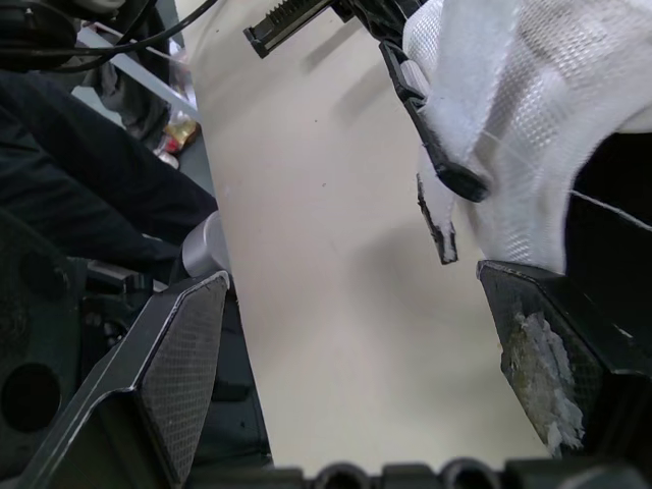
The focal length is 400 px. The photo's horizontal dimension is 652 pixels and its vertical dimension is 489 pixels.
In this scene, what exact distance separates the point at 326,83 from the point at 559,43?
0.508 ft

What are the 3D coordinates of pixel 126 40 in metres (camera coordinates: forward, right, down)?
(0.289, -0.148, -0.153)

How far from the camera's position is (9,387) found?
17.4 centimetres

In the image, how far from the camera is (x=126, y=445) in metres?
0.060

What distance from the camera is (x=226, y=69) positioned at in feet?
0.885

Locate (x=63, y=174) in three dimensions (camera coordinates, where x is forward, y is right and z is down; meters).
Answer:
(0.649, -0.437, -0.121)

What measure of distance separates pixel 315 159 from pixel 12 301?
16.5 cm

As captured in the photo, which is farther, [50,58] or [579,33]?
[50,58]

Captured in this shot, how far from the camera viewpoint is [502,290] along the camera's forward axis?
0.089 metres

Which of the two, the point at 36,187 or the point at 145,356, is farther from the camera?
the point at 36,187

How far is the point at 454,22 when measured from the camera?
0.078 metres

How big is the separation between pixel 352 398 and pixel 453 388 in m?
0.039

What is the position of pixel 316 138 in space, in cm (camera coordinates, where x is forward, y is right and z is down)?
(20.4, -0.6, -5.6)

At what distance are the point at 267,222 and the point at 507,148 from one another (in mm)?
141

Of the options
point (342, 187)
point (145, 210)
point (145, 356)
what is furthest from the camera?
point (145, 210)

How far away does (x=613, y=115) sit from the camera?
0.235 feet

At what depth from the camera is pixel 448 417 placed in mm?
128

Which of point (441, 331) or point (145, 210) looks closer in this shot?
point (441, 331)

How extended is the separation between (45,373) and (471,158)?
8.63 inches

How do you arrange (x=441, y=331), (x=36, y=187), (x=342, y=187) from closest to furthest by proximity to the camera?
(x=441, y=331), (x=342, y=187), (x=36, y=187)

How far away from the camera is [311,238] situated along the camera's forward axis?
0.186 m

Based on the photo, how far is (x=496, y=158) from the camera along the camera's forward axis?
0.084 meters

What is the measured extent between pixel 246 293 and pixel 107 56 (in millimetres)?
216
